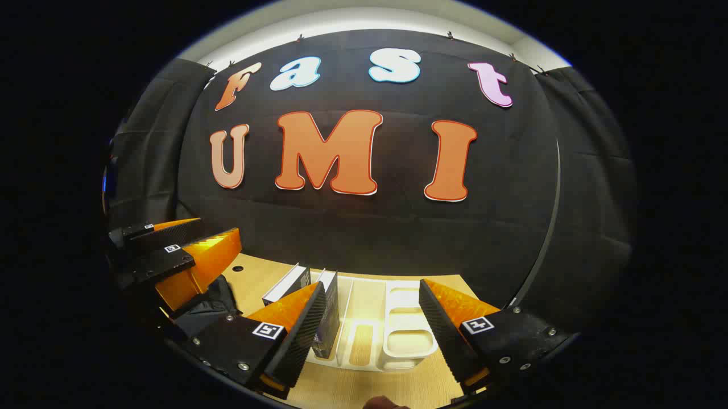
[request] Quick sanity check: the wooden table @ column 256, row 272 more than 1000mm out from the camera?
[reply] no
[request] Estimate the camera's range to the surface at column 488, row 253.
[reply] I'd estimate 580mm.
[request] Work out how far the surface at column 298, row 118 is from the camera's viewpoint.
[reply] Somewhere near 505mm.
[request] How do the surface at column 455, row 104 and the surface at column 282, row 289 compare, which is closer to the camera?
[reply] The surface at column 282, row 289 is closest.
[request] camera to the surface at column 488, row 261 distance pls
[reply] I'd estimate 590mm.
